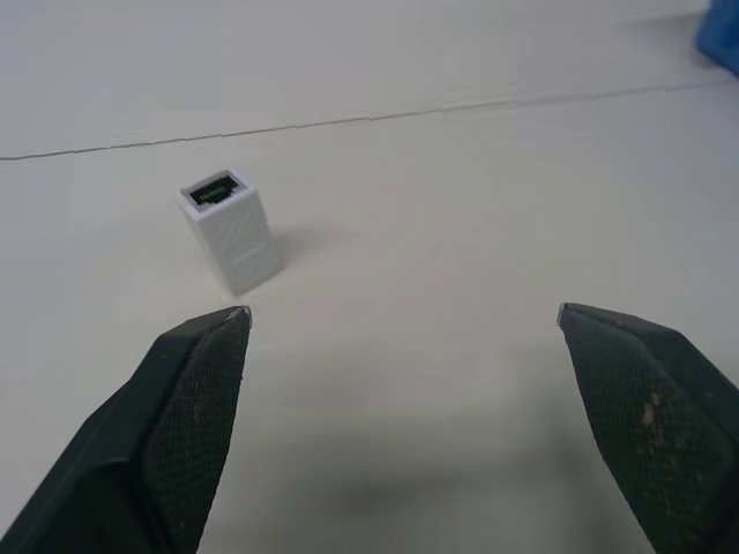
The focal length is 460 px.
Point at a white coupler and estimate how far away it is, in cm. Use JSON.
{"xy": [232, 231], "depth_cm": 14.3}
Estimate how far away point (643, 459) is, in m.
0.071
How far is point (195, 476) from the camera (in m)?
0.069
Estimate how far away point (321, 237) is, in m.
0.173
